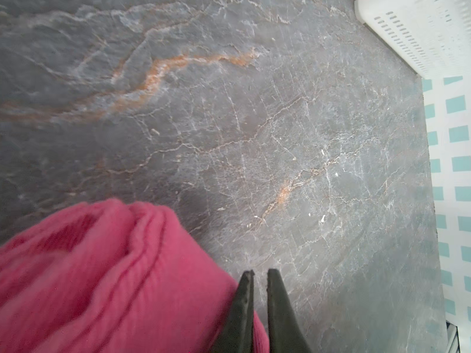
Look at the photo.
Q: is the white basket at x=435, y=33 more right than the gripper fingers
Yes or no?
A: yes
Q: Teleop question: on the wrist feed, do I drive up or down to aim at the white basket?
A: up
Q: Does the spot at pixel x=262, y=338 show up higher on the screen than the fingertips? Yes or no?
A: no
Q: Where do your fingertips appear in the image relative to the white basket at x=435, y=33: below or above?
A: below
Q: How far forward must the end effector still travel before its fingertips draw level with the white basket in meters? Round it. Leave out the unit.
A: 0.25
